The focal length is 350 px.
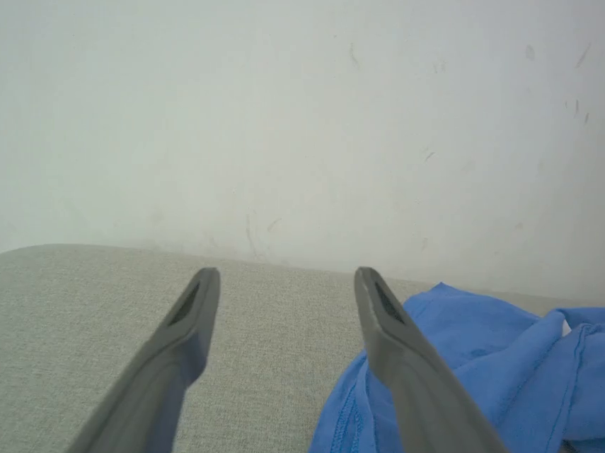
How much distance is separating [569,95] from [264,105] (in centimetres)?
37.0

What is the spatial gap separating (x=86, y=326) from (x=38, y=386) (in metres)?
0.060

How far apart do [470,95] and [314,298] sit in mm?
309

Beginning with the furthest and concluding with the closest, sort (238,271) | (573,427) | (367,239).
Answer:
(367,239) > (238,271) > (573,427)

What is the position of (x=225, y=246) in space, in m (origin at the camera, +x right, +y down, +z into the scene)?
(-0.121, 0.032, 0.548)

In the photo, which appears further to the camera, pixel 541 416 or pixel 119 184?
pixel 119 184

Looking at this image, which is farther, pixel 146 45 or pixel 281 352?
pixel 146 45

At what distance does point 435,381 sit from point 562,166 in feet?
1.668

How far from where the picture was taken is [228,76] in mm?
436

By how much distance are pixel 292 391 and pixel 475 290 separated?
1.369 feet

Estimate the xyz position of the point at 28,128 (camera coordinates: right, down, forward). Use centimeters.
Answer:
(-38.6, -13.8, 48.1)

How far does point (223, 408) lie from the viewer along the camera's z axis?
0.719ft

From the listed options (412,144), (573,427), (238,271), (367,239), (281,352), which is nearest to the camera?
(573,427)

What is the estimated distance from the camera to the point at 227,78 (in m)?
0.437

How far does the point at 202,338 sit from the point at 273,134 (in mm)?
407

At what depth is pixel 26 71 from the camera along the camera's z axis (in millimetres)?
446

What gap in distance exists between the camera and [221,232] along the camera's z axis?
21.18 inches

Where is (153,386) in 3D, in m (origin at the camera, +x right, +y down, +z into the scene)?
(-0.029, 0.032, 0.068)

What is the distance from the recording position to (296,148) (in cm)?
47.1

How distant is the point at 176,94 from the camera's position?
1.476ft

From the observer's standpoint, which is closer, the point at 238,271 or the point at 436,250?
the point at 238,271

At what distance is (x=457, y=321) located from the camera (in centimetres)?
32.9

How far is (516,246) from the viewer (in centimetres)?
51.0
